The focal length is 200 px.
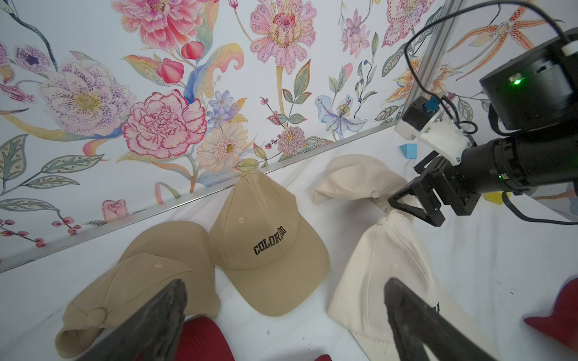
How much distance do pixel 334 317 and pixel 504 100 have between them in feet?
1.062

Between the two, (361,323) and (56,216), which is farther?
(56,216)

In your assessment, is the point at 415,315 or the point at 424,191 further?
the point at 424,191

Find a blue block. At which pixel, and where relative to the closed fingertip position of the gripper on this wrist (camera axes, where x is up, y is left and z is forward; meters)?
[408,150], offset (0.118, -0.342, 0.474)

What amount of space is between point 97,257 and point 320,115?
58.8 centimetres

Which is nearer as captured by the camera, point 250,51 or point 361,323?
point 361,323

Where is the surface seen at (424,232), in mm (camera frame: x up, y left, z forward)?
(-108, -283, 414)

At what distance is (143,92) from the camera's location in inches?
13.91

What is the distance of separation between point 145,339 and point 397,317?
0.318 feet

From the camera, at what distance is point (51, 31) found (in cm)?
27.0

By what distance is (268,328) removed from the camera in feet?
0.993

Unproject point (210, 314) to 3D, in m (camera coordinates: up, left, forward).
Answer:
(-0.187, 0.110, 0.292)

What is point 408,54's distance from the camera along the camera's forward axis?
605 mm

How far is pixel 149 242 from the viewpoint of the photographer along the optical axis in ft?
1.234

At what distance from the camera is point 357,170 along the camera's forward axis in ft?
1.369

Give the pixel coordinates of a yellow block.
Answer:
[496,196]

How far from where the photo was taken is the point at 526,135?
20.4cm

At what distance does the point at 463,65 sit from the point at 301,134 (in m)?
0.496

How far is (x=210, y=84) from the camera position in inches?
15.69
